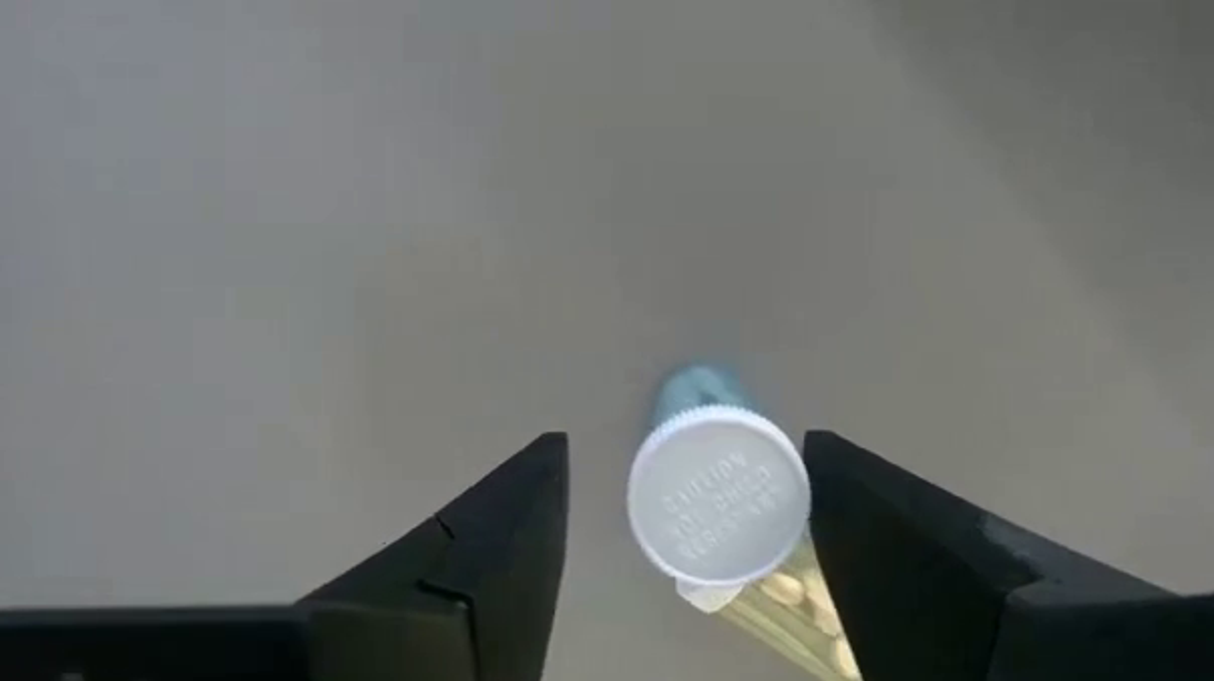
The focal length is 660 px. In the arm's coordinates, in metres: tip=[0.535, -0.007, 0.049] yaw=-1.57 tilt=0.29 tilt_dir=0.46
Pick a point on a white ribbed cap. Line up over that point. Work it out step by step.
White ribbed cap: at (716, 497)
Where the gripper would land: (702, 467)
Offset right in the picture ≈ 0.003 m
Offset up in the picture ≈ -0.005 m
Picture right, in the arm's axes = (cos(yaw), sin(yaw)) = (cos(-1.57), sin(-1.57)) = (0.001, -1.000)
Picture up, in the arm's axes = (-sin(yaw), cos(yaw)) = (1.000, 0.001)
Move = offset right × picture right + offset up × picture up = 0.003 × (0.001, -1.000) + (-0.005) × (1.000, 0.001) = (-0.005, -0.003) m
Target = tip + move = (0.535, -0.007) + (-0.005, -0.003) = (0.530, -0.010) m
Length of the move = √((-0.005)² + (-0.003)²) = 0.006 m
Lined up to begin with (within 0.02 m)? 0.006 < 0.02, so yes
